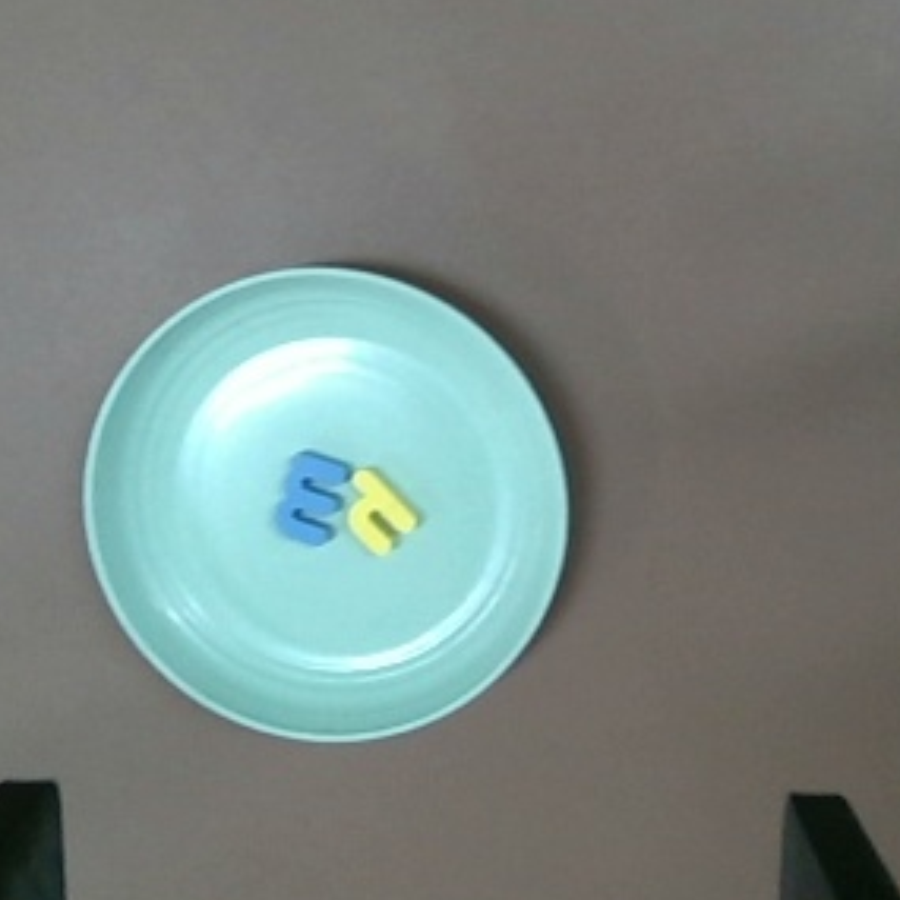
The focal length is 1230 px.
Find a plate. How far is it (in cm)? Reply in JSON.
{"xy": [326, 491], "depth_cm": 51.9}
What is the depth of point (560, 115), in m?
0.497
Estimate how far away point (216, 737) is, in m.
0.546
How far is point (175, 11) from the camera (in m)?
0.500
